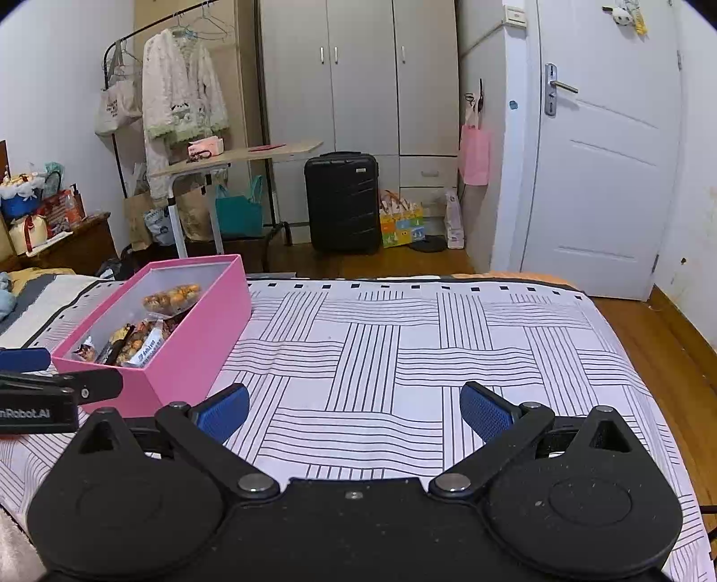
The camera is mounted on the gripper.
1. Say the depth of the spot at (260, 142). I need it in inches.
Approximately 68.5 inches.
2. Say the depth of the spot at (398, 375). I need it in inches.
Approximately 16.3 inches.
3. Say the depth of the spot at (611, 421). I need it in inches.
Approximately 2.7 inches.
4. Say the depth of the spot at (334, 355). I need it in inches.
Approximately 17.9 inches.
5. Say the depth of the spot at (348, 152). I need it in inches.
Approximately 63.2 inches.
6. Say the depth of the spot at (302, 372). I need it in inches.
Approximately 17.0 inches.
